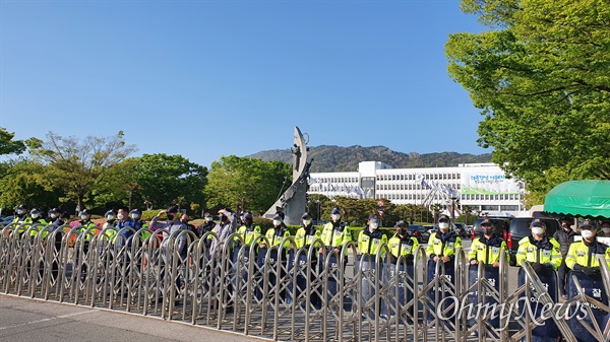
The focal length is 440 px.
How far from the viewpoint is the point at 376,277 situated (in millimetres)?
5457

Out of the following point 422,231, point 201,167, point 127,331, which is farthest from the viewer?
point 201,167

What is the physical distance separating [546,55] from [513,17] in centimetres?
245

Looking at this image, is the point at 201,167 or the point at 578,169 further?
the point at 201,167

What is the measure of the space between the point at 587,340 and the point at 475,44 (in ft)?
30.3

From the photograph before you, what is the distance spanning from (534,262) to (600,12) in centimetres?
739

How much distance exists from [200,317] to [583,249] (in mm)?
5850

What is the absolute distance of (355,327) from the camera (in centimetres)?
602

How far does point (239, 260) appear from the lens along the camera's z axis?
21.5ft

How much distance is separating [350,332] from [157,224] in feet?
20.4

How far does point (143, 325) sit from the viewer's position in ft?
21.9

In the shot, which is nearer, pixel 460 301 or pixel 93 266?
pixel 460 301

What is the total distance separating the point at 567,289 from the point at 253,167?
5245 cm

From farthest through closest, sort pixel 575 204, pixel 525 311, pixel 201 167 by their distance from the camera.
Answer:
1. pixel 201 167
2. pixel 575 204
3. pixel 525 311

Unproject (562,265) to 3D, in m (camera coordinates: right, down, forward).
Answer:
(3.95, 1.45, 6.77)

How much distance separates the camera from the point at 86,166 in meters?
35.8

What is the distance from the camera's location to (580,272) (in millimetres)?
5883

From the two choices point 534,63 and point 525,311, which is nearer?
point 525,311

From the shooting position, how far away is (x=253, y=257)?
650cm

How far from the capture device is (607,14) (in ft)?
33.6

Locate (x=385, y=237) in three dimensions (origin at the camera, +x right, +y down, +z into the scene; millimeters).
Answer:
(1444, 1198, 7875)

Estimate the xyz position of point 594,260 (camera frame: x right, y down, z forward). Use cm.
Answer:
(396, 123, 604)

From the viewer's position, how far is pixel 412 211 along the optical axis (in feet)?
237
